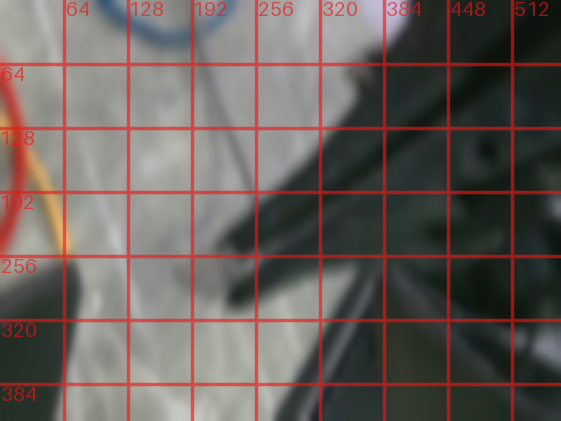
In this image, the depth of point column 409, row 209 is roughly 183 millimetres.
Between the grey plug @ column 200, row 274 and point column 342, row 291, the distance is 374 millimetres.
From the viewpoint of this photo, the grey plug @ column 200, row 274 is 169 millimetres away.
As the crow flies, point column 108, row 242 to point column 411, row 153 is 236 millimetres.
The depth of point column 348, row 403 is 486 millimetres.
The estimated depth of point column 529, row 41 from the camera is 163 millimetres.
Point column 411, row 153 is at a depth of 173 millimetres.
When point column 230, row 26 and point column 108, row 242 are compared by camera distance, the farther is point column 230, row 26.
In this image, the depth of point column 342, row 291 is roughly 533 millimetres.
